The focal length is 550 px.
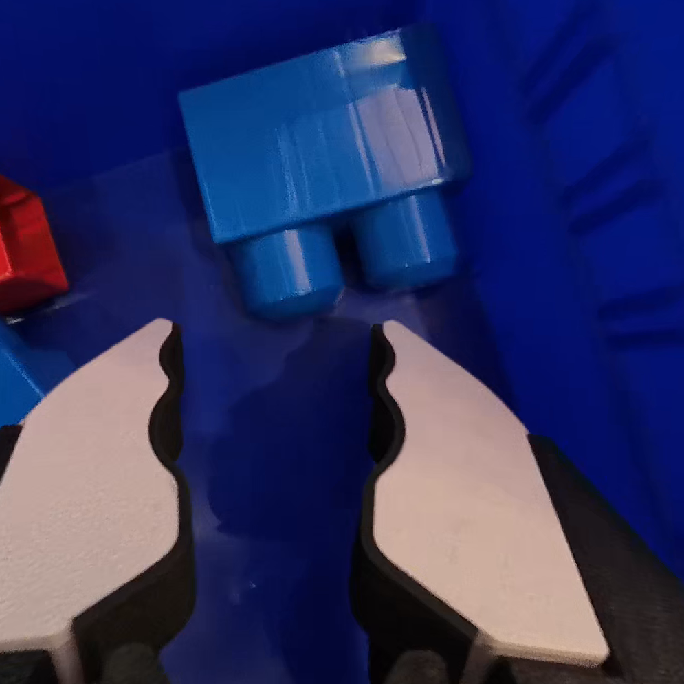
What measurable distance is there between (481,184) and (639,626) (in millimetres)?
105

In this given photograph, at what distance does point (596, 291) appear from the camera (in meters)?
0.114

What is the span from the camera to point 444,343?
16.5 cm

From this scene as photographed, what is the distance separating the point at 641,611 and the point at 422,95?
0.113 meters

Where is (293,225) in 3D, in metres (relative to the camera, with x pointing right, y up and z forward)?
(-0.013, 0.028, 0.134)

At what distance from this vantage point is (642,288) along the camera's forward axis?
0.338 ft

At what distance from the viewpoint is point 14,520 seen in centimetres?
7.0

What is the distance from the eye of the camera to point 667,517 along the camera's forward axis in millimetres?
115

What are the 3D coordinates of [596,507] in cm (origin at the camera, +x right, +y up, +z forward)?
(3.6, -2.4, 8.3)

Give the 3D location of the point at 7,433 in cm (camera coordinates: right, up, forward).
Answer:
(-5.5, -1.5, 8.4)

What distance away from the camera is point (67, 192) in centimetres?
16.2

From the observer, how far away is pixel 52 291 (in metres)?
0.153

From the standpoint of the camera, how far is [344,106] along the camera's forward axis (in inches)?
5.29

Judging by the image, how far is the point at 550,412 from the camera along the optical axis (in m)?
0.147
